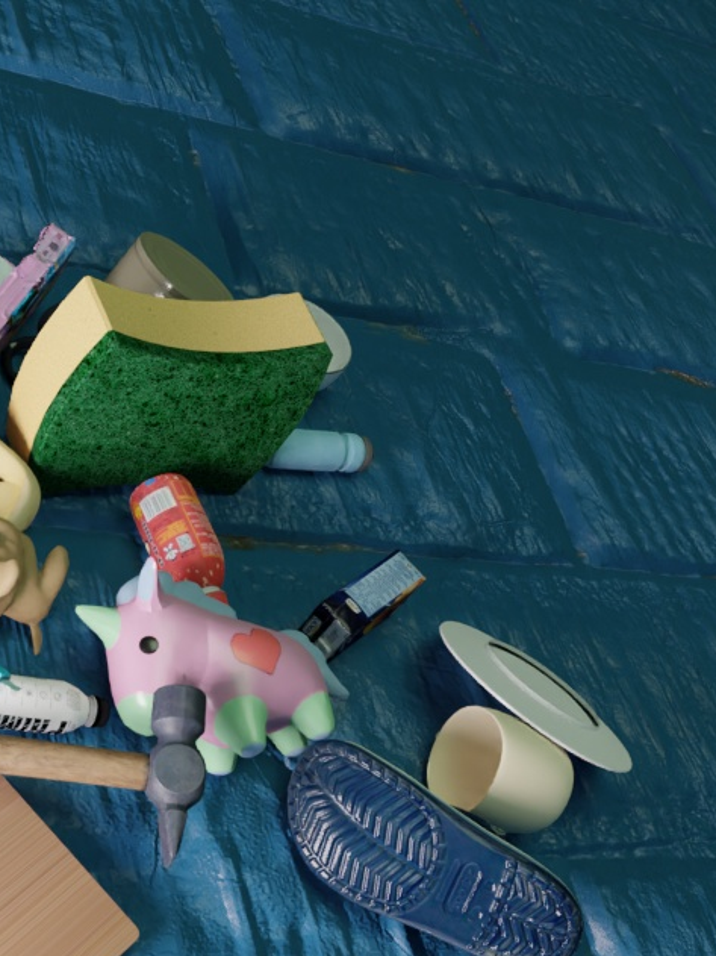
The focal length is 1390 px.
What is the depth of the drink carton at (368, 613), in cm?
125.4
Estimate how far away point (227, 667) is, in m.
1.061
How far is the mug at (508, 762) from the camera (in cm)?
119.5
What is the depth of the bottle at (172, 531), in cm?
120.5
